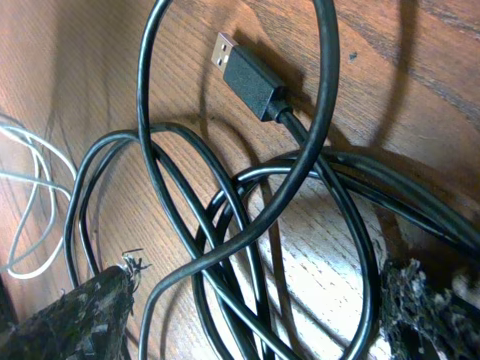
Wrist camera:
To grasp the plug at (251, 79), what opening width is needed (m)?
Approx. 0.015 m.
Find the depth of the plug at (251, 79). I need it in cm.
Approx. 11.4 cm.
